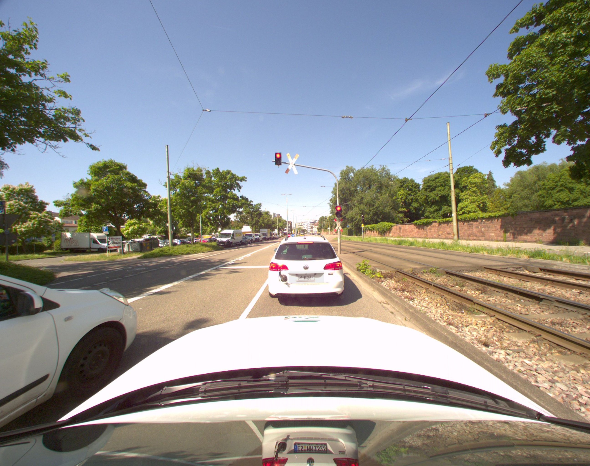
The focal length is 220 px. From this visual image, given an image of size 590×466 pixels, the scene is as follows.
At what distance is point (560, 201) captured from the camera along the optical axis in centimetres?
4854

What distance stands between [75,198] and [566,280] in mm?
30768

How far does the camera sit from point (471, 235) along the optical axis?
1899 centimetres

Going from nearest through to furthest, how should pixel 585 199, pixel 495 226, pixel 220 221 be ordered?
1. pixel 495 226
2. pixel 220 221
3. pixel 585 199

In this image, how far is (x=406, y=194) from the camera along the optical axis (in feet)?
240

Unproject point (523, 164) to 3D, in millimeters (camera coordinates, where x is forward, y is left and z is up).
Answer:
(13093, -13318, 3951)

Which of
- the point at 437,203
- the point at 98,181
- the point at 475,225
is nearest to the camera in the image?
the point at 475,225

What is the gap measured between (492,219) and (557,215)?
14.1 feet

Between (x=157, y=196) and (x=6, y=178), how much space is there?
48952mm

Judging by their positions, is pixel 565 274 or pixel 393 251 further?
pixel 393 251

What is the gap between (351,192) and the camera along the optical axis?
5711 centimetres

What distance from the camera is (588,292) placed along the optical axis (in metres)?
4.88

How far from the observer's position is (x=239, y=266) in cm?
1051

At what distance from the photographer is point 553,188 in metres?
50.9

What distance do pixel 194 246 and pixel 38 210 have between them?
24.3 m

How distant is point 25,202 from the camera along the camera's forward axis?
2868 cm

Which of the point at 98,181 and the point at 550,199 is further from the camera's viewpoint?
the point at 550,199

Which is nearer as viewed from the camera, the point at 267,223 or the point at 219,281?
the point at 219,281

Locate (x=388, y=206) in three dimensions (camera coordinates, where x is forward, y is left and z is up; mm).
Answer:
(50385, -20410, 5696)

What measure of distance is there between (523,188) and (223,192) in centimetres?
7761

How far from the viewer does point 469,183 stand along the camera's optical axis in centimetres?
6956

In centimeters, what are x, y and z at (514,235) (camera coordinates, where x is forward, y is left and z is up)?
(1517, -1480, -25)

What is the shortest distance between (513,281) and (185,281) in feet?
32.0
